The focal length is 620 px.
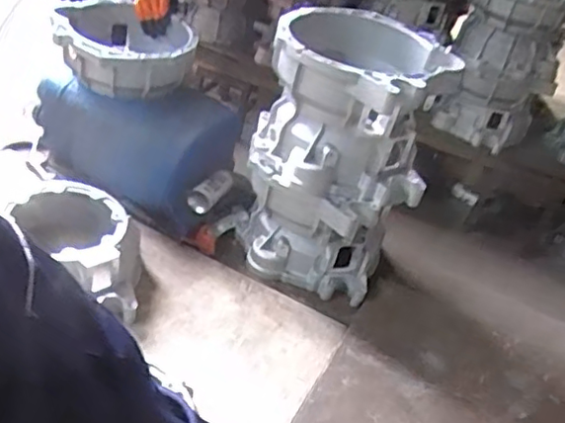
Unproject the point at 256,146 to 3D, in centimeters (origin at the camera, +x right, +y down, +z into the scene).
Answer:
(-5.8, -13.7, 134.4)

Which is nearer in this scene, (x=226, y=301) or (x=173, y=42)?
(x=226, y=301)

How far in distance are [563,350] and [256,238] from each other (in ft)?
2.388

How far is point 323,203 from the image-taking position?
124.4 centimetres

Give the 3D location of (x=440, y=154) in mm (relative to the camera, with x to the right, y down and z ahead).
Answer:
(629, -225, 2628)

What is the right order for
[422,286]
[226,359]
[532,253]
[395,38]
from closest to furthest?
[226,359], [395,38], [422,286], [532,253]

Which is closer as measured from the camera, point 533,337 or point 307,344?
point 307,344

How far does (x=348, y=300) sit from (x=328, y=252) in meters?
0.126

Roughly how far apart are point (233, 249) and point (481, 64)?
1.139m

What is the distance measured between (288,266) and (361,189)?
0.253m

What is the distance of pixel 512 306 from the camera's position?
4.997 ft

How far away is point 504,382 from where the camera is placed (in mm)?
1281

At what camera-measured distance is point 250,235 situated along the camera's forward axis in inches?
58.07

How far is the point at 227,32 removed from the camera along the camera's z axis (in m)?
2.550

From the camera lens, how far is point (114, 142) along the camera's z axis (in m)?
1.504

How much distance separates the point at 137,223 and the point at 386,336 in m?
0.612

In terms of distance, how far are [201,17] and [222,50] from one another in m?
0.162

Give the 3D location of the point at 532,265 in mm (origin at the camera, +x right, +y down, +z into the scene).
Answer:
(1016, 225, 2668)

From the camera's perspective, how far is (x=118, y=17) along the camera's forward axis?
5.426 ft

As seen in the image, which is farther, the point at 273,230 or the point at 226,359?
the point at 273,230

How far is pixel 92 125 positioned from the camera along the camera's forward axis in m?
1.522

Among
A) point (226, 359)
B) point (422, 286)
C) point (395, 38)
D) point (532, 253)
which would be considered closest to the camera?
point (226, 359)

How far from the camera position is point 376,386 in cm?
120.6
